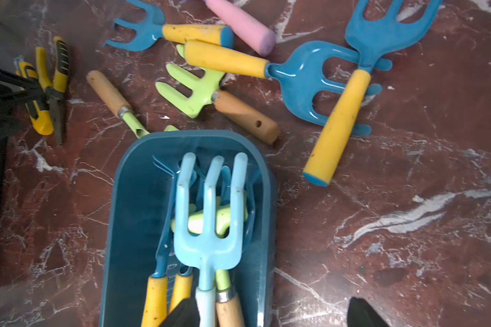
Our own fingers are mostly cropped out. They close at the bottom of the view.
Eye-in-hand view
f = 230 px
### Relative to my fingertips, how far to the side is the wooden handle at (242, 114)? Answer in a sentence.
Measured left/right from the fingertips, the wooden handle at (242, 114) sits 1.3 inches left.

### Which one, up or down in the camera frame, makes the tool point straight at the wooden handle at (242, 114)? Answer in a sentence.
Seen from the hand camera, aiming at the wooden handle at (242, 114) calls for a shift up.

### What forward distance along the gripper's pointing direction separates the fingertips from the wooden handle at (242, 114)? Answer in a sentence.
In the gripper's forward direction, the gap from the tips to the wooden handle at (242, 114) measures 6.9 inches.

